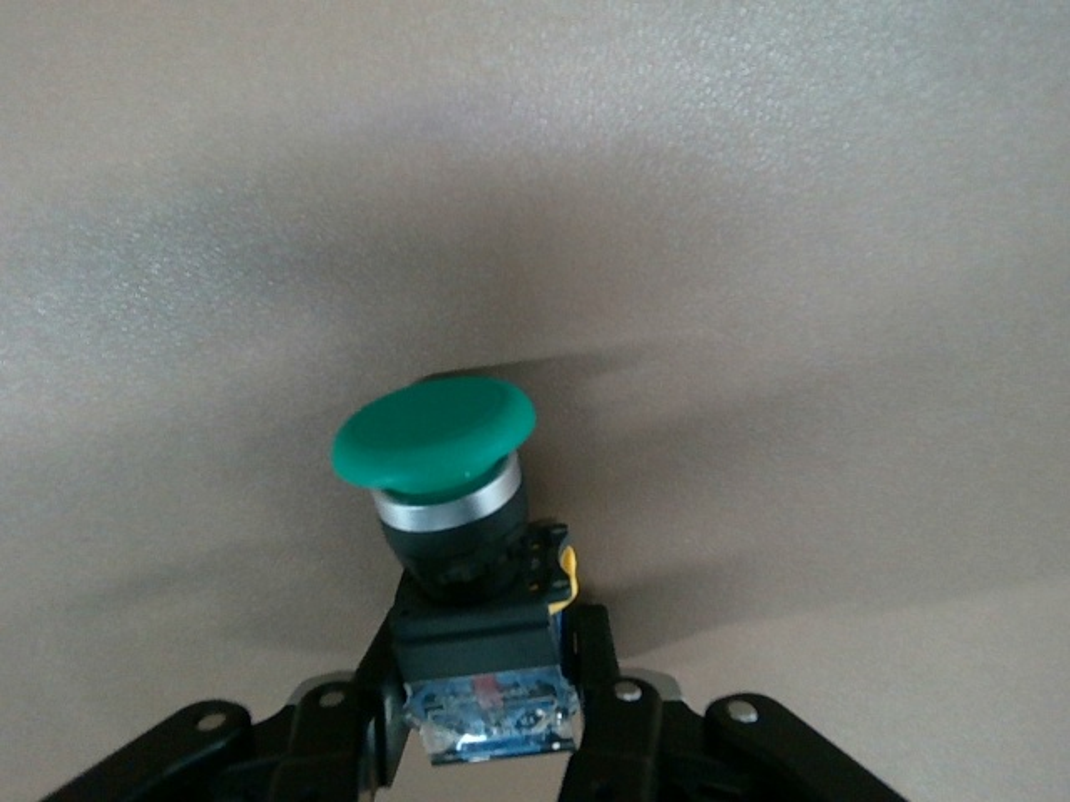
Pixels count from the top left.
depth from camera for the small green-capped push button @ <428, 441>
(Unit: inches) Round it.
5 in.
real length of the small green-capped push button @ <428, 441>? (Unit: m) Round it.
0.04 m.
